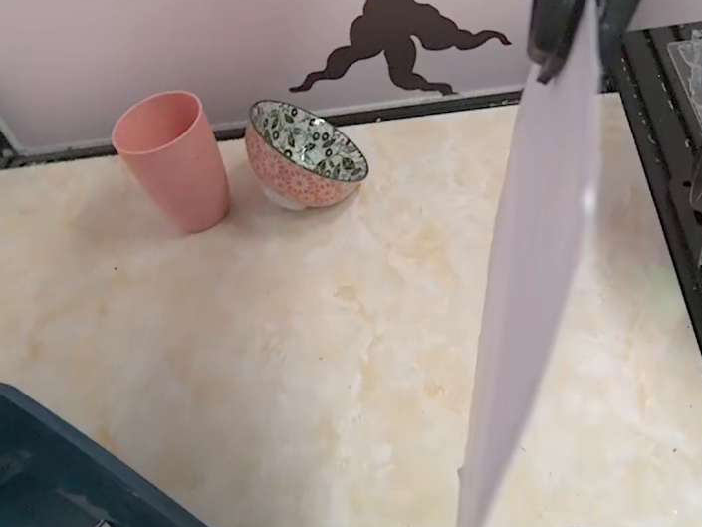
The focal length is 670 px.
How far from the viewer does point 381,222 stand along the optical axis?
2.009 feet

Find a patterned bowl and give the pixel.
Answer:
[306,149]

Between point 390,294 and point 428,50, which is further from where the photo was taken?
point 428,50

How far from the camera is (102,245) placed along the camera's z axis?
678mm

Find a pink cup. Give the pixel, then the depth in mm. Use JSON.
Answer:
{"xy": [173, 160], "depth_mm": 585}

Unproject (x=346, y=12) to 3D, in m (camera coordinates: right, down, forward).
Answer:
(-0.001, -0.255, 0.707)

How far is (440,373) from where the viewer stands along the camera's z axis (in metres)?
0.500

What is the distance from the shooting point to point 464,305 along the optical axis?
534 mm

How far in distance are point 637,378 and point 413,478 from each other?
6.64 inches

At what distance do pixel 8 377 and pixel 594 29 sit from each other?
1.995ft

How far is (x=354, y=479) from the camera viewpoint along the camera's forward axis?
0.467 m

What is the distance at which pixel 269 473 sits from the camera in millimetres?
486

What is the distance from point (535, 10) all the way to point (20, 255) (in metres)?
0.690

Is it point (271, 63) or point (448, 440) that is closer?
point (448, 440)

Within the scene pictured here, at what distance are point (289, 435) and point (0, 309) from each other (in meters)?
0.323

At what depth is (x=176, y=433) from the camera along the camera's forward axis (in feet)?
1.721

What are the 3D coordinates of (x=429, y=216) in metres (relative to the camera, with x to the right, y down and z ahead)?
(0.075, -0.041, 0.603)

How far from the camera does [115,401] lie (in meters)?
0.558

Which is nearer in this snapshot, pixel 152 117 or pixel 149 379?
pixel 149 379

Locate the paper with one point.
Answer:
[536,250]
